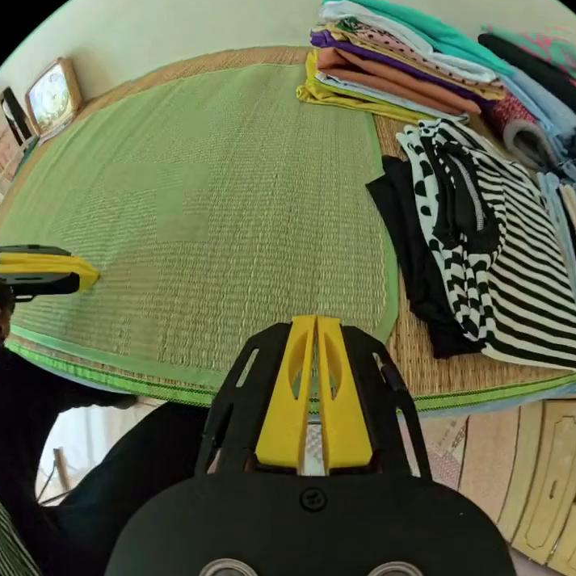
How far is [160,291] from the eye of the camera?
20.6cm

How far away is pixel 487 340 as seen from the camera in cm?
14.1

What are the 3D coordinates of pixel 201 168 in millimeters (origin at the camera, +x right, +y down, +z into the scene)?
(-119, -163, 280)

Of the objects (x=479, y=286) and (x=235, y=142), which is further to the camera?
(x=235, y=142)

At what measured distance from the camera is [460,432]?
0.56 meters

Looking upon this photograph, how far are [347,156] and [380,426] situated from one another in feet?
1.05

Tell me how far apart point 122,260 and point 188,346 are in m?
0.14

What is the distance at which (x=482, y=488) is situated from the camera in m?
0.44

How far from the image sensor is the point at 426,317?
0.17 metres

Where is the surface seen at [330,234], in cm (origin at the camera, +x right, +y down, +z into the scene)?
(4.2, -5.5, 22.5)

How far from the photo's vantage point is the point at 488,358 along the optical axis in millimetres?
164

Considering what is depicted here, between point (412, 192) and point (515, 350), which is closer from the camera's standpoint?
point (515, 350)

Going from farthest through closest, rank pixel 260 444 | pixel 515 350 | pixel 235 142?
pixel 235 142 → pixel 515 350 → pixel 260 444

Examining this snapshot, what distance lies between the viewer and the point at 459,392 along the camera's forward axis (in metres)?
0.15

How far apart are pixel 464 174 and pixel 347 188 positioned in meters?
0.14

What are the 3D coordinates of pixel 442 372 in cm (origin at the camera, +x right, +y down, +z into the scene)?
(13.9, 7.3, 16.4)

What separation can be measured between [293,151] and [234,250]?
171 millimetres

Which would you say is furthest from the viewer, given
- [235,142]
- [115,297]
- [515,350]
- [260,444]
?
[235,142]

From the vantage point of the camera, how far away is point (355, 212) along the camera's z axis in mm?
236

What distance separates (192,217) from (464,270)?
0.921ft

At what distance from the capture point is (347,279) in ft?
0.67

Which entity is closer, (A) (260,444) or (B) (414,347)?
(A) (260,444)

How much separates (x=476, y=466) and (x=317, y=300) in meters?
1.01
